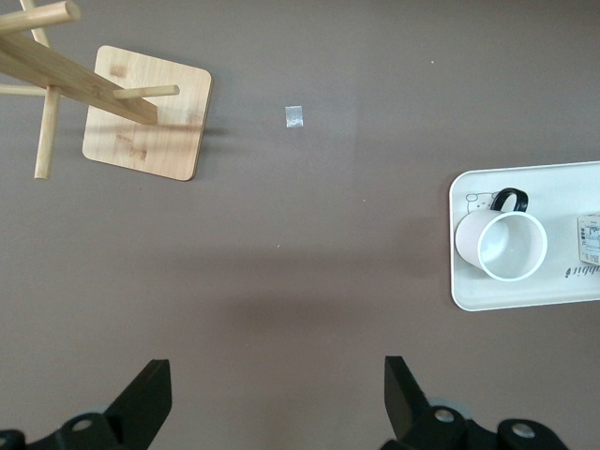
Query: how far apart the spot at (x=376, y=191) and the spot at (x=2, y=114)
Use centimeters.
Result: 55.4 centimeters
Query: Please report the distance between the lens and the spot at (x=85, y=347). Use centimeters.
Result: 56.4 centimeters
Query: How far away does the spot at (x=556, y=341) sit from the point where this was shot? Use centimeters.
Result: 58.9 centimeters
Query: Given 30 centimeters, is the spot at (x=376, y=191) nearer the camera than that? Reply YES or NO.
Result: NO
